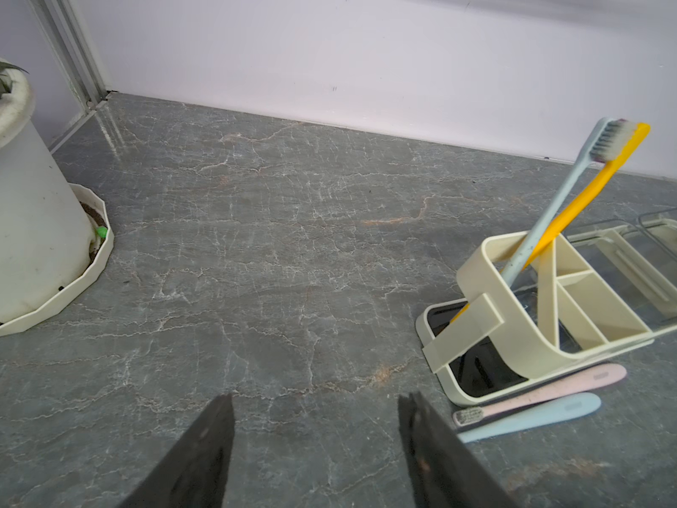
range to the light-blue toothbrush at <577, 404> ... 24 centimetres.
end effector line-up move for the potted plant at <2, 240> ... 21 centimetres to the left / 1 centimetre up.
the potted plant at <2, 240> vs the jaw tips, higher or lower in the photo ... Higher.
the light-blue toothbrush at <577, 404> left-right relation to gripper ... Right.
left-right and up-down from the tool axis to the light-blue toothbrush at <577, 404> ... The gripper should go 23 centimetres to the right and 13 centimetres down.
